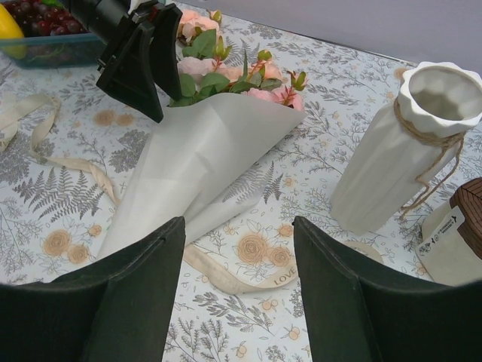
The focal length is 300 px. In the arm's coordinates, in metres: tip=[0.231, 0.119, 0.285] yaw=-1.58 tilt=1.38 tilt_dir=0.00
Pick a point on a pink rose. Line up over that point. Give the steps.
Pink rose: at (191, 65)
Where the gripper would land: (250, 299)
Offset right in the image ~ -0.092 m
Offset up in the image ~ 0.349 m
Image right, in the arm's axes = (cos(yaw), sin(yaw)) = (cos(-1.58), sin(-1.58)) = (-0.009, -1.000)
Image up, in the arm's axes = (-sin(yaw), cos(yaw)) = (1.000, -0.009)
Move = offset right * image right + offset up * image up = -0.092 * (-0.009, -1.000) + 0.349 * (1.000, -0.009) = (0.350, 0.089) m
Target = tip + move = (0.231, 0.119) + (0.350, 0.089) = (0.581, 0.208) m
Distance to move = sqrt(0.350**2 + 0.089**2) = 0.361 m
Already lined up (within 0.02 m)? 0.361 >= 0.02, so no
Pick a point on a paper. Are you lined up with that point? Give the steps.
Paper: at (205, 143)
Where the gripper would land: (250, 299)
Offset right in the image ~ -0.057 m
Offset up in the image ~ 0.183 m
Image right, in the arm's axes = (cos(yaw), sin(yaw)) = (cos(-1.58), sin(-1.58)) = (-0.009, -1.000)
Image up, in the arm's axes = (-sin(yaw), cos(yaw)) = (1.000, -0.009)
Move = offset right * image right + offset up * image up = -0.057 * (-0.009, -1.000) + 0.183 * (1.000, -0.009) = (0.184, 0.055) m
Target = tip + move = (0.231, 0.119) + (0.184, 0.055) = (0.415, 0.174) m
Distance to move = sqrt(0.184**2 + 0.055**2) = 0.192 m
Lined up (within 0.02 m)? 0.192 >= 0.02, so no
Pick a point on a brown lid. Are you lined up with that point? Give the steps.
Brown lid: at (468, 196)
Where the gripper would land: (250, 299)
Offset right in the image ~ 0.248 m
Offset up in the image ~ 0.093 m
Image right, in the arm's axes = (cos(yaw), sin(yaw)) = (cos(-1.58), sin(-1.58)) = (-0.009, -1.000)
Image up, in the arm's axes = (-sin(yaw), cos(yaw)) = (1.000, -0.009)
Move = offset right * image right + offset up * image up = 0.248 * (-0.009, -1.000) + 0.093 * (1.000, -0.009) = (0.091, -0.249) m
Target = tip + move = (0.231, 0.119) + (0.091, -0.249) = (0.322, -0.130) m
Distance to move = sqrt(0.091**2 + (-0.249)**2) = 0.265 m
Lined up (within 0.02 m)? 0.265 >= 0.02, so no
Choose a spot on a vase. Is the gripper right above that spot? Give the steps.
Vase: at (439, 99)
Where the gripper would land: (250, 299)
Offset right in the image ~ 0.176 m
Offset up in the image ~ 0.139 m
Image right, in the arm's axes = (cos(yaw), sin(yaw)) = (cos(-1.58), sin(-1.58)) = (-0.009, -1.000)
Image up, in the arm's axes = (-sin(yaw), cos(yaw)) = (1.000, -0.009)
Move = offset right * image right + offset up * image up = 0.176 * (-0.009, -1.000) + 0.139 * (1.000, -0.009) = (0.137, -0.177) m
Target = tip + move = (0.231, 0.119) + (0.137, -0.177) = (0.368, -0.058) m
Distance to move = sqrt(0.137**2 + (-0.177)**2) = 0.224 m
Lined up (within 0.02 m)? 0.224 >= 0.02, so no
